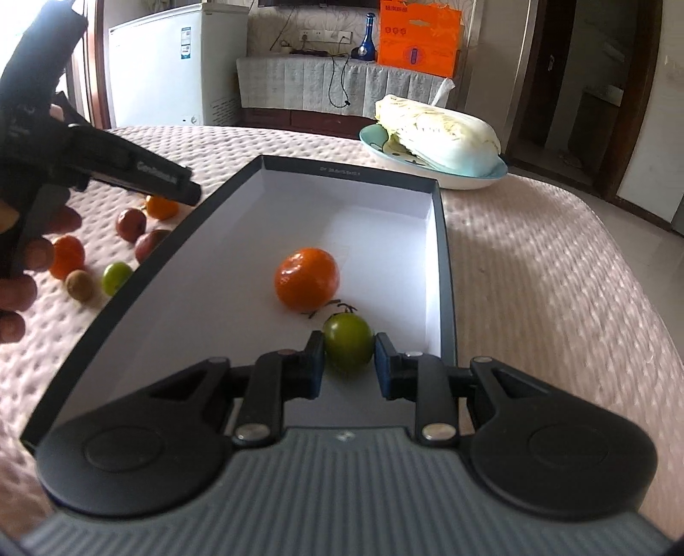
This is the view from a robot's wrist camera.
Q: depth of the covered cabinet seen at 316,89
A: 1547 mm
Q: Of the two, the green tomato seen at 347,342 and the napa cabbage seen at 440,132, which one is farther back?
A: the napa cabbage
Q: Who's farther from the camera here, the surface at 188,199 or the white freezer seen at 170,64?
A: the white freezer seen at 170,64
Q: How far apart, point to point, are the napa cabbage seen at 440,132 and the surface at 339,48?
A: 1842 mm
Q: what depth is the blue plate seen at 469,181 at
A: 333 mm
